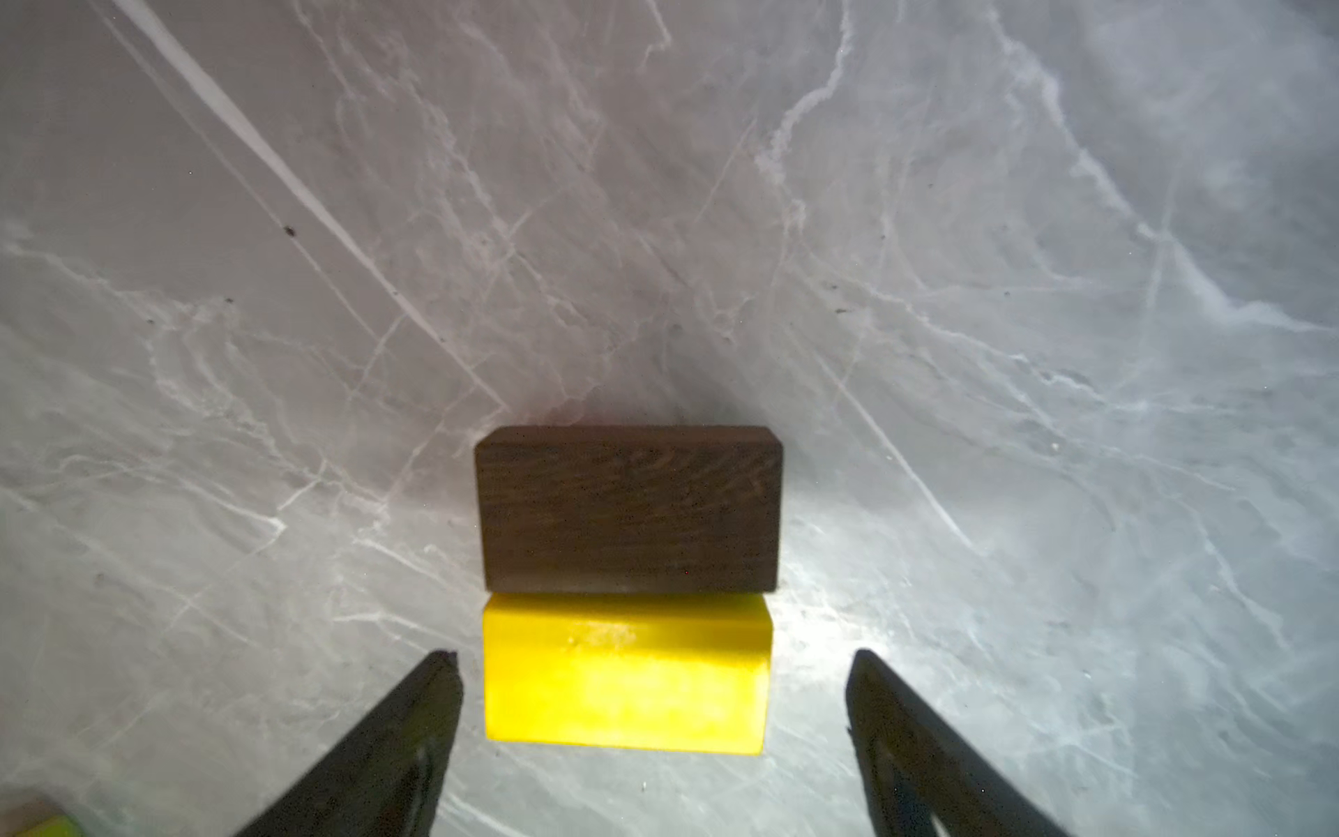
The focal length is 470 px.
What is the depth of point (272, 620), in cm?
13.2
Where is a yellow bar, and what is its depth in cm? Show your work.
Position in the image: (644, 672)
Edges: (484, 673), (768, 674)
Size in the image = sqrt((768 - 484)**2 + (674 - 673)**2) = 284 px
Actual size ~ 6.0 cm
Distance from the camera = focal length * actual size / size in the image = 470 * 6.0 / 284 = 9.9 cm
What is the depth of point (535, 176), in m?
0.11
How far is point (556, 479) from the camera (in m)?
0.09
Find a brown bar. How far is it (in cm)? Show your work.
Position in the image: (611, 510)
Edges: (480, 510), (779, 510)
Size in the image = 779 - 480 = 299 px
Actual size ~ 5.8 cm
Distance from the camera = focal length * actual size / size in the image = 470 * 5.8 / 299 = 9.1 cm
